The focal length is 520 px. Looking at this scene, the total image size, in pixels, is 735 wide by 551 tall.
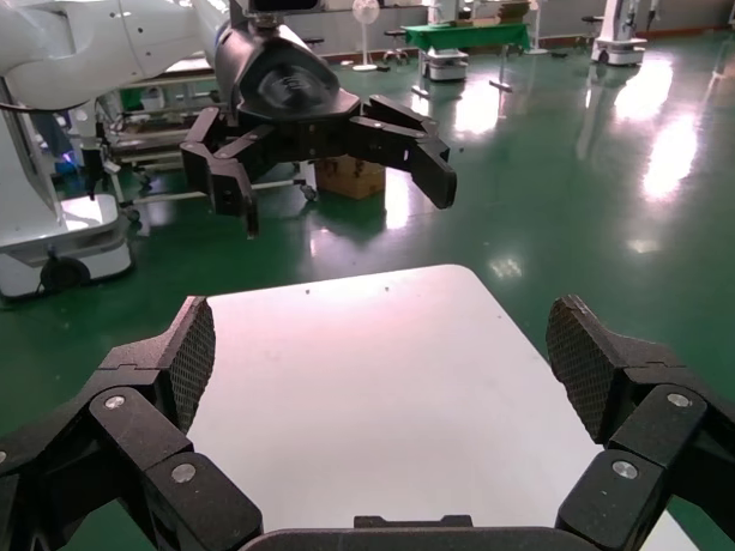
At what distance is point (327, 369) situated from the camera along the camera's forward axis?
0.786m

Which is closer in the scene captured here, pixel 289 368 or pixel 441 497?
pixel 441 497

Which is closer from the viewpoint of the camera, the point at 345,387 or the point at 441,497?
the point at 441,497

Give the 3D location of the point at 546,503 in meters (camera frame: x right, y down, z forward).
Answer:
(0.198, 0.255, 0.584)

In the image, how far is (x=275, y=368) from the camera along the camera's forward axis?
2.583 ft

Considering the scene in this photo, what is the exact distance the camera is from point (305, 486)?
24.19 inches

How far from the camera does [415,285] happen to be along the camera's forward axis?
3.160ft

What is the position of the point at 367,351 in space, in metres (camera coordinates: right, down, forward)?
(-0.001, 0.119, 0.819)

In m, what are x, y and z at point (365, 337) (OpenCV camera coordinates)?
(-0.005, 0.100, 0.845)

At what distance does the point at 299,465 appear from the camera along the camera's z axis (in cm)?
64.1

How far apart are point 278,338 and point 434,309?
268 millimetres

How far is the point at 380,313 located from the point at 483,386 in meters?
0.226

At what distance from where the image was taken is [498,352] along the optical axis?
809 mm

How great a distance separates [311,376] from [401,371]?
134mm

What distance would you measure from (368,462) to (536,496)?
0.196m

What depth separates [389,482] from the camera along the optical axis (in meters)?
0.616

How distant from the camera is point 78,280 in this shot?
7.603ft

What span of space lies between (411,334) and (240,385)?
11.07 inches

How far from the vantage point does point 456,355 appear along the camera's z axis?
2.648 ft

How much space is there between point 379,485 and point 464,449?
0.389 feet
